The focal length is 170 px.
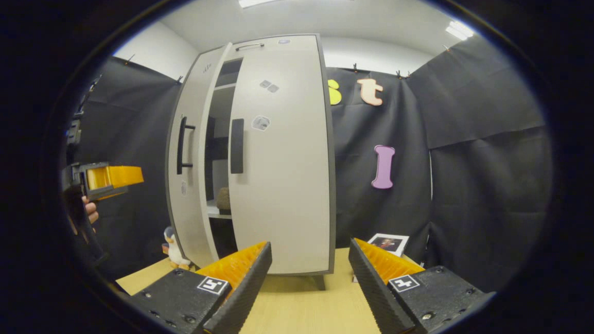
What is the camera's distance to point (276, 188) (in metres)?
0.38

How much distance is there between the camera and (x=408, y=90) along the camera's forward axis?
891 mm

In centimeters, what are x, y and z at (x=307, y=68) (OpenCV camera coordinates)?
(2.5, -33.7, 41.1)

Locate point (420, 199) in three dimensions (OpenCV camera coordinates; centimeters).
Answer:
(80.3, 22.8, 83.4)

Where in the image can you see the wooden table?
[304,318]

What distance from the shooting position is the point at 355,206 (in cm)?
90.8

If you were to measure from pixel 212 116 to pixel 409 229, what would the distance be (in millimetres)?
1380

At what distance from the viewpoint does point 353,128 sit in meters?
0.93

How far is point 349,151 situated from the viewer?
3.054 feet

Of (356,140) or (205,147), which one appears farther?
(356,140)

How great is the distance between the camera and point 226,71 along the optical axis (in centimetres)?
54.5

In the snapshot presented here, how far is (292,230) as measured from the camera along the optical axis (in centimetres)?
38.1

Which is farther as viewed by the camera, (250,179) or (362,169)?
(362,169)

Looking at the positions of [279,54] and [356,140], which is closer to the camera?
[279,54]

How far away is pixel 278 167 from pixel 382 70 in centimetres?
130.3

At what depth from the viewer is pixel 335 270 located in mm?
511

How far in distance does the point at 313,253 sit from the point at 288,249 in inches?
2.72

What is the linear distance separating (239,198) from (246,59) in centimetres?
48.3
